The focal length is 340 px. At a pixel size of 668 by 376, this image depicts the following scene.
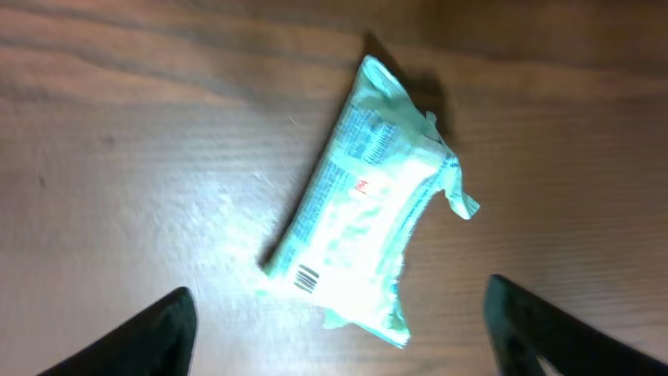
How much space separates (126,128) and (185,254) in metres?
0.070

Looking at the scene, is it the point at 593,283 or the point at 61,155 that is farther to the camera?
the point at 593,283

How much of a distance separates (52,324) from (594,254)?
32.8 cm

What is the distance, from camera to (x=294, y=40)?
0.479 ft

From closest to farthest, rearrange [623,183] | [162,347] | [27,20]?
1. [162,347]
2. [27,20]
3. [623,183]

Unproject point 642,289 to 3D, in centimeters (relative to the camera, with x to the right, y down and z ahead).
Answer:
(21.5, 7.1, 23.2)

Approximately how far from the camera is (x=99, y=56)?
0.460 ft

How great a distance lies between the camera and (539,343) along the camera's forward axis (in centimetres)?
7.1

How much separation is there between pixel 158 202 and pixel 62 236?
53mm

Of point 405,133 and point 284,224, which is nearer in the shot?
point 405,133

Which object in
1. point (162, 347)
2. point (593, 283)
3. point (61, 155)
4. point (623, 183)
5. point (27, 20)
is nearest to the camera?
point (162, 347)

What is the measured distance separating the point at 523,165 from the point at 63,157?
230 millimetres

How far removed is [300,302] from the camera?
0.203 meters

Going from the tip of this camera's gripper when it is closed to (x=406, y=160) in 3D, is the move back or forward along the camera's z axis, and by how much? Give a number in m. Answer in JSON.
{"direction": "forward", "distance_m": 0.044}

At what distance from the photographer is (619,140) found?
0.184m

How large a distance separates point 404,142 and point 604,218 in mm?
157

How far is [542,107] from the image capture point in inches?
6.73

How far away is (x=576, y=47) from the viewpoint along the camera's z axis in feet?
0.529

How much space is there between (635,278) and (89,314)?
0.345 meters

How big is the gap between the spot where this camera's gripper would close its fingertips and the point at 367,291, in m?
0.076

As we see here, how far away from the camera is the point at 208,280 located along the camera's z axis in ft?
0.621

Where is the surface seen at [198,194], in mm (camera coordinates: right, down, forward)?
(-66, 4, 169)

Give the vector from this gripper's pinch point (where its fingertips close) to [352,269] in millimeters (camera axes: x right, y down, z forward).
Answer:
(10, 5, 67)

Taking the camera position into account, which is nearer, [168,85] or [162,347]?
[162,347]

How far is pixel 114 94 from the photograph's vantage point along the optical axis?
0.481 feet

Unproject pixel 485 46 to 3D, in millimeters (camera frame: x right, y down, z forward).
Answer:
(72, -65, 156)

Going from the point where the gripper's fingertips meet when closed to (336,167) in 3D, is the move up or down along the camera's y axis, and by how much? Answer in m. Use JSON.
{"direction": "up", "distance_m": 0.043}
